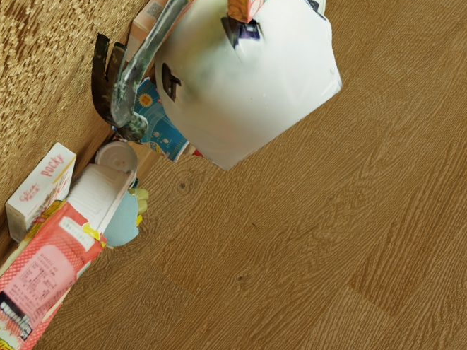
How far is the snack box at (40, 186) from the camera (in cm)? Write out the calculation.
Endpoints: (75, 154), (9, 233)
Physical span ~ 11.5 cm
Apparent span = sqrt((75 - 9)**2 + (233 - 154)**2) = 103 px
Focal length ~ 650 px
Distance from the camera = focal length * physical span / apparent span = 650 * 11.5 / 103 = 72.6 cm
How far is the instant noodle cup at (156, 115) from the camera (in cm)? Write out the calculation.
Endpoints: (137, 88), (178, 159)
Physical span ~ 12.3 cm
Apparent span = sqrt((178 - 137)**2 + (159 - 88)**2) = 82 px
Distance from the camera = focal length * physical span / apparent span = 650 * 12.3 / 82 = 97.5 cm
